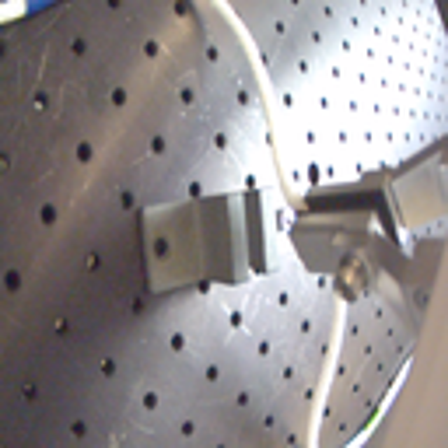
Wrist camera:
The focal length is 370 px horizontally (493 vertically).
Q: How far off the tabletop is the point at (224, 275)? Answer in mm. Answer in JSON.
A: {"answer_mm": 22}
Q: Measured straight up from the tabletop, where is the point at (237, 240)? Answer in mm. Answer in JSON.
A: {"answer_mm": 28}
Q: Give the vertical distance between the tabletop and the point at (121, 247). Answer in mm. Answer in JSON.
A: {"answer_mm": 0}
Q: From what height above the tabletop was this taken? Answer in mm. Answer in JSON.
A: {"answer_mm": 149}
